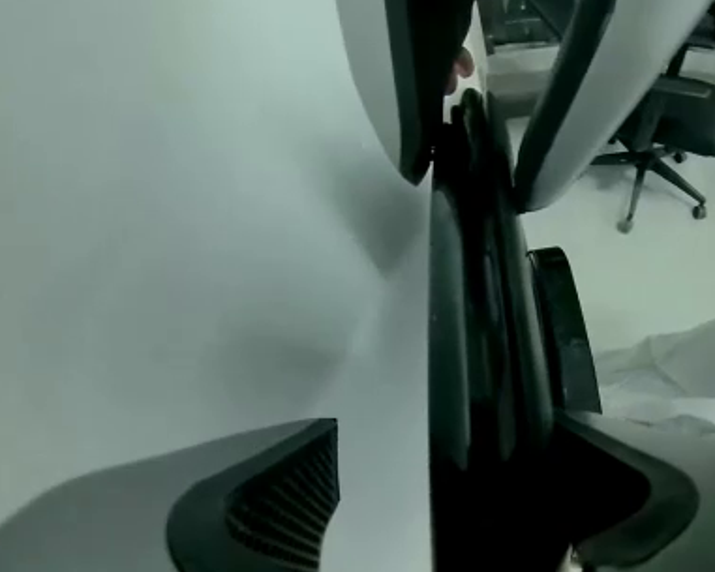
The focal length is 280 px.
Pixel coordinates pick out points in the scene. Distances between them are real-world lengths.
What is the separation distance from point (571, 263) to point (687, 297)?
49.6 cm

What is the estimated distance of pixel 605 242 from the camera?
2.858 feet

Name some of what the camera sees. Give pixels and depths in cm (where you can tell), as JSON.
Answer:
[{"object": "black office chair", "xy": [663, 134], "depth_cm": 50.9}, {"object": "folding chair", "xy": [471, 364]}]

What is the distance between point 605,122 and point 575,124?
1.0cm

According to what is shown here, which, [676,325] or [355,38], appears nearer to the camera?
[355,38]

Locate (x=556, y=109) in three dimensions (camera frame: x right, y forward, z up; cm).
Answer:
(5.4, 6.0, 5.3)

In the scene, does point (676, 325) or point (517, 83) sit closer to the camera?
point (676, 325)

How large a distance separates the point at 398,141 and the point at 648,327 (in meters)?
1.164

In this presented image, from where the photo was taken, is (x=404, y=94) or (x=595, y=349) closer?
(x=404, y=94)

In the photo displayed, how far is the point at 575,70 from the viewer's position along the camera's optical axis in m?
0.051

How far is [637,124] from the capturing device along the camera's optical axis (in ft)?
1.796

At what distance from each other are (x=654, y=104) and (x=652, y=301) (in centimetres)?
70.6

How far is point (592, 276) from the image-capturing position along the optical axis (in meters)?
0.854

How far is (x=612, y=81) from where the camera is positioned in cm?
4.7

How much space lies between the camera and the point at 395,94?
0.082m

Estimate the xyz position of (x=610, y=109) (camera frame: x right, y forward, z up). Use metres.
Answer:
(0.070, 0.053, 0.053)

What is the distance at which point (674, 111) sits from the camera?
443 mm

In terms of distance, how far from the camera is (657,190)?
2.643 ft
